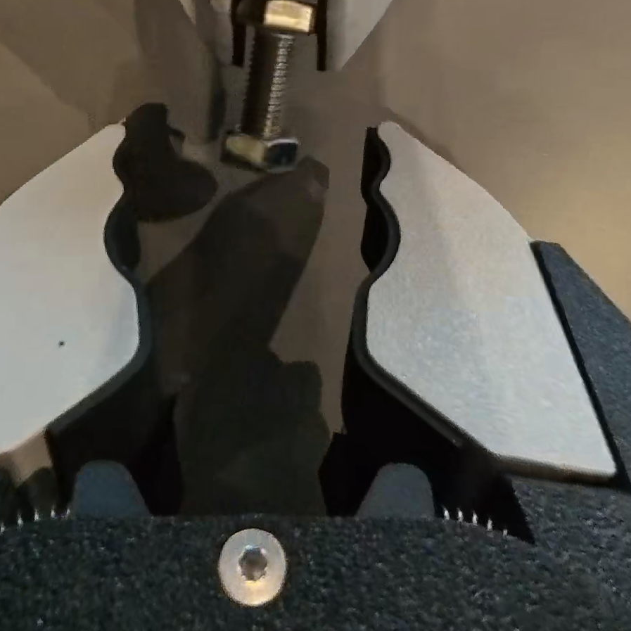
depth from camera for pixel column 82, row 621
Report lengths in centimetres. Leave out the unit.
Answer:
5.1
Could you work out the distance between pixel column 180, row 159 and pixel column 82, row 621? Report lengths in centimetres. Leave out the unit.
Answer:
11.5
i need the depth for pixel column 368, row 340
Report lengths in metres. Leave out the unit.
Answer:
0.077
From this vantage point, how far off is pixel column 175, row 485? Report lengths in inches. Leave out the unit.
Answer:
5.5
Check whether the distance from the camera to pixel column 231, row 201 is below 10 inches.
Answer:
Yep
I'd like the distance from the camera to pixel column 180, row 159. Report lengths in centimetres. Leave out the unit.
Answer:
14.3
